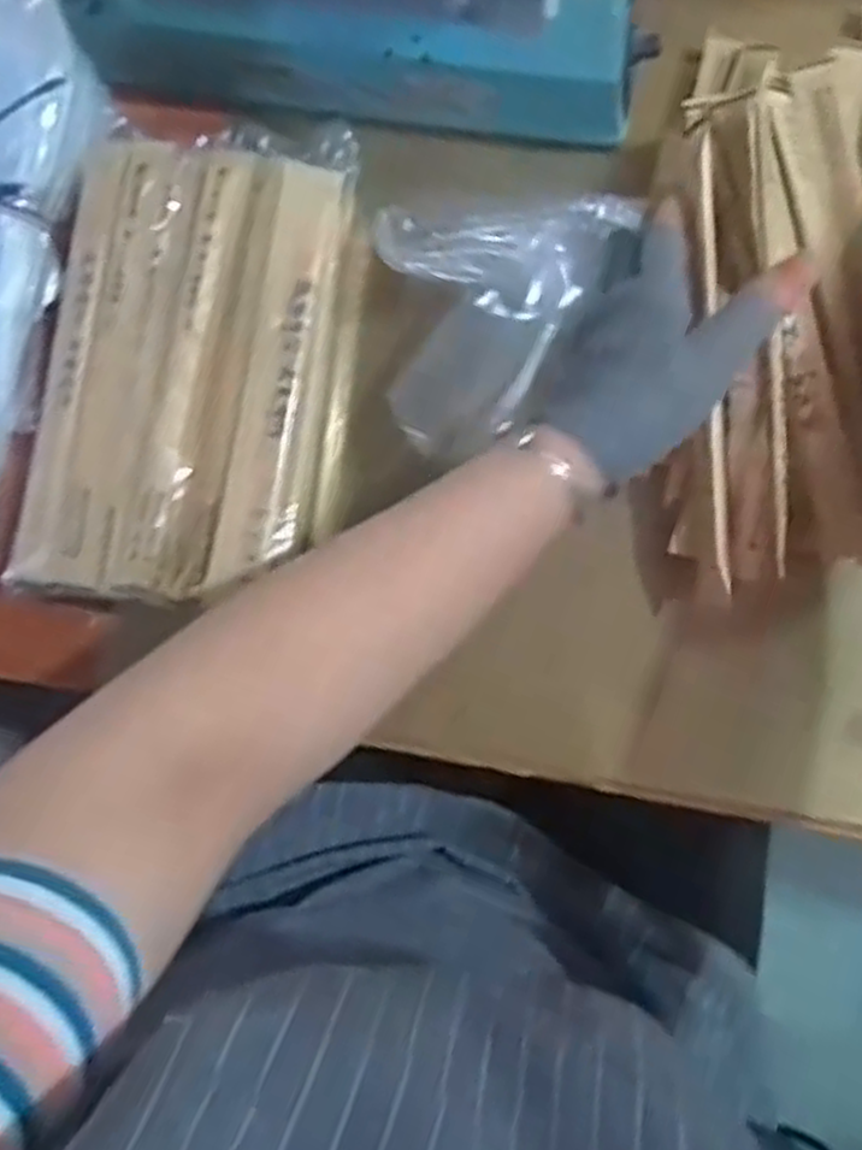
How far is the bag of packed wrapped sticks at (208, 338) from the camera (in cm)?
48.1
